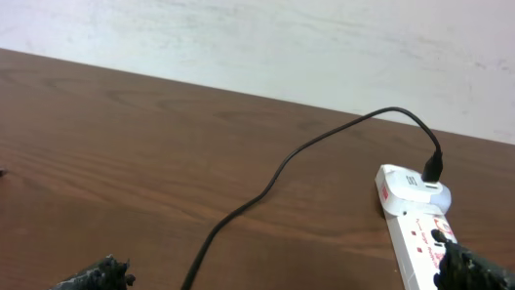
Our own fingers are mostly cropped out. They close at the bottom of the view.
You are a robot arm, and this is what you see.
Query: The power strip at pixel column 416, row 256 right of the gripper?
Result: yep
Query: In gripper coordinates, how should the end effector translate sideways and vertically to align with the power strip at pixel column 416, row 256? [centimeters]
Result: Aligning the claw with the power strip at pixel column 416, row 256 in the gripper frame takes 13.6 centimeters to the right and 13.0 centimeters down.
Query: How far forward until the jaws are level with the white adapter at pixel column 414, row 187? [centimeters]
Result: To be level with the white adapter at pixel column 414, row 187, the gripper must still advance 22.0 centimeters.
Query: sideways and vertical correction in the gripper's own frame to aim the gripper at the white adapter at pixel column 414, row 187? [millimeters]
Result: The alignment correction needed for the white adapter at pixel column 414, row 187 in the gripper frame is 147 millimeters to the right and 86 millimeters down.
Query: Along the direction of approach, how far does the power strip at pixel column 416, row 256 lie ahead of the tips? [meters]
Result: Along the tool axis, the power strip at pixel column 416, row 256 sits beyond the tool tip by 0.165 meters.
